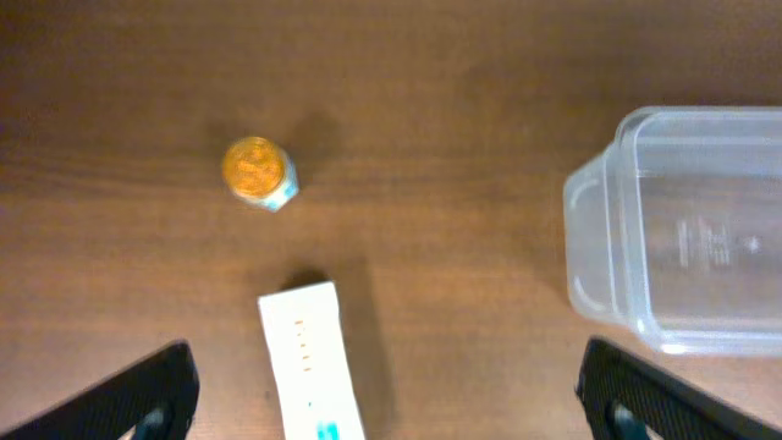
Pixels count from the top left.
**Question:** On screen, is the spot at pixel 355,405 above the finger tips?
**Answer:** no

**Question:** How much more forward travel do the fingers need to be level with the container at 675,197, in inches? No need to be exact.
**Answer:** 9in

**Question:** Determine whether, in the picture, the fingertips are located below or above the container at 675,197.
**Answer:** below

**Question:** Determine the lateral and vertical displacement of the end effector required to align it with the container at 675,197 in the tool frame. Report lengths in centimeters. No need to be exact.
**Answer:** right: 23cm; down: 5cm

